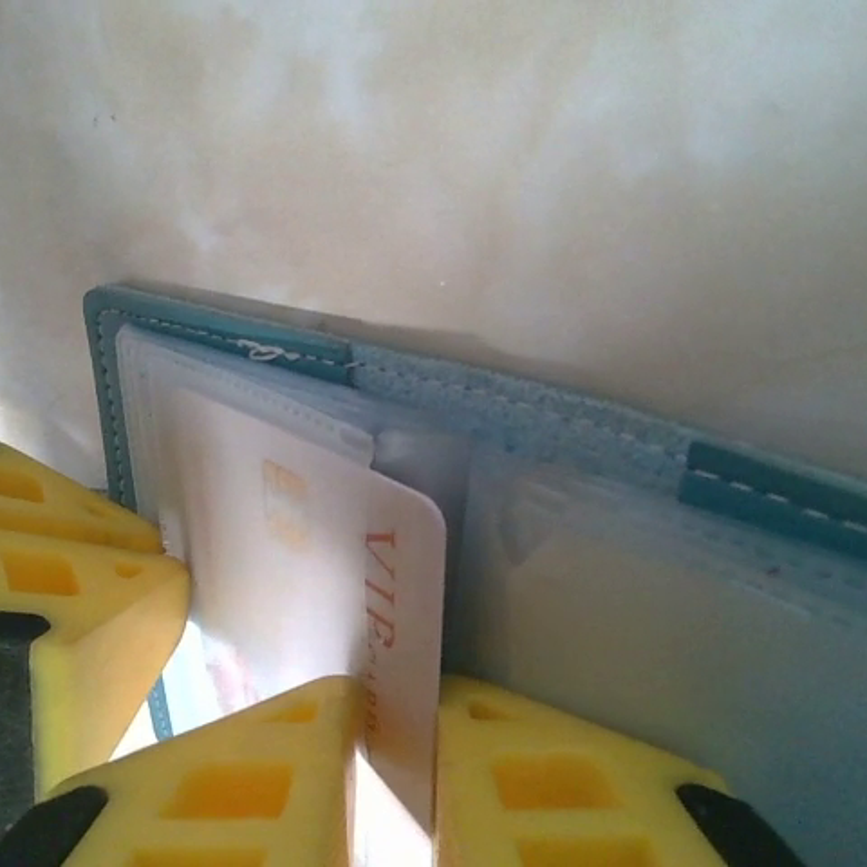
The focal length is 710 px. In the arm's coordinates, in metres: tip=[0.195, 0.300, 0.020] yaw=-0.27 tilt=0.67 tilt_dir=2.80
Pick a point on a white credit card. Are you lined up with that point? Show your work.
White credit card: pixel (336, 542)
Going straight down, the gripper lands at: (395, 709)
Gap right in the picture: about -0.009 m
Gap up in the picture: about 0.024 m
Picture right, in the arm's axes = (cos(yaw), sin(yaw)) = (cos(-0.27), sin(-0.27)) = (0.964, -0.267)
Picture up, in the arm's axes = (-sin(yaw), cos(yaw)) = (0.267, 0.964)
Move = gap right * picture right + gap up * picture up = -0.009 * (0.964, -0.267) + 0.024 * (0.267, 0.964) = (-0.002, 0.026) m
Target = tip + move = (0.195, 0.300) + (-0.002, 0.026) = (0.193, 0.326) m
Length of the move = sqrt((-0.002)^2 + 0.026^2) = 0.026 m
Lined up (within 0.02 m)? 0.026 >= 0.02, so no
